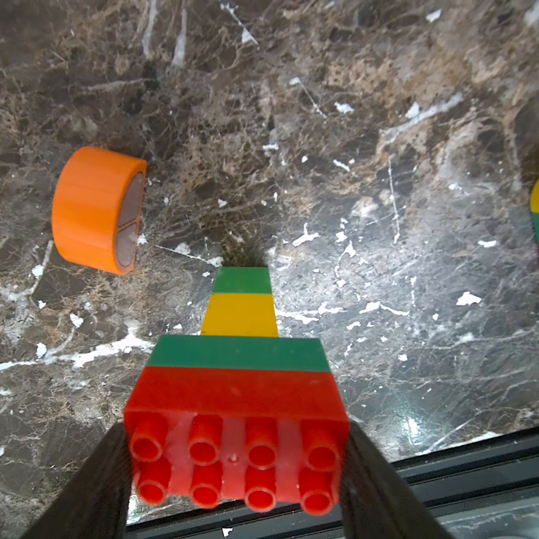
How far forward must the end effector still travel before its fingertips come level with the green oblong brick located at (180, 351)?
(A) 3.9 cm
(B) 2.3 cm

B

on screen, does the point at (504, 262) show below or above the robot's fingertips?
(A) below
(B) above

B

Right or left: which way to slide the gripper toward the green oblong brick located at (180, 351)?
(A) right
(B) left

B

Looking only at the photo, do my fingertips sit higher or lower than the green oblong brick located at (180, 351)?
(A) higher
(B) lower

B

